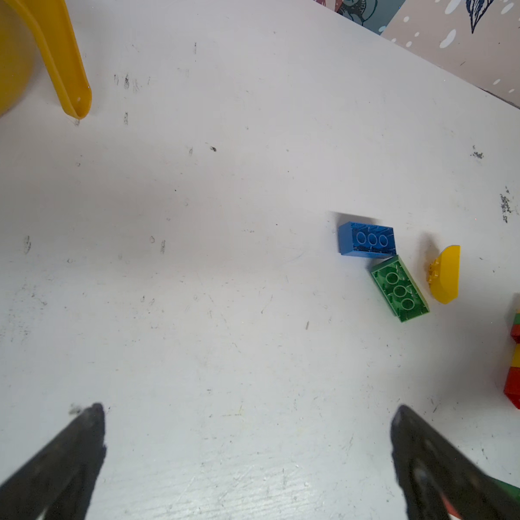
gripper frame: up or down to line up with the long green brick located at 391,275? The gripper should go down.
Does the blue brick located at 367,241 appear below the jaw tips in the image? No.
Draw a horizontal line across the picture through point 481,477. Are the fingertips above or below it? In the picture, the fingertips are above point 481,477.
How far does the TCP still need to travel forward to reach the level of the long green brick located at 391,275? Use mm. Roughly 223 mm.
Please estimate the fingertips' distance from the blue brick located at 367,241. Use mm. 272 mm away.
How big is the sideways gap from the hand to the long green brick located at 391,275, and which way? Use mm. Something like 165 mm to the right.
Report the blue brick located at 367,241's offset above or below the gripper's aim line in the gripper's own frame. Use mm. You'd move 45 mm down.
